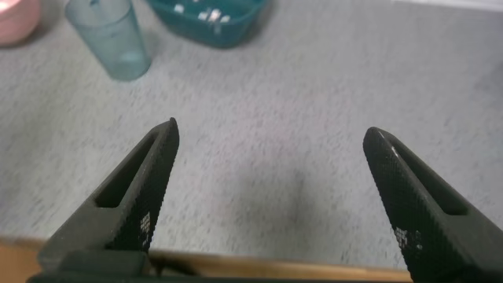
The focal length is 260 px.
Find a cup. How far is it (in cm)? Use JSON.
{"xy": [110, 35], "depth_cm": 33.7}
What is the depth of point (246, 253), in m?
0.31
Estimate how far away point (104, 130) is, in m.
0.37
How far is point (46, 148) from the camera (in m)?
0.35
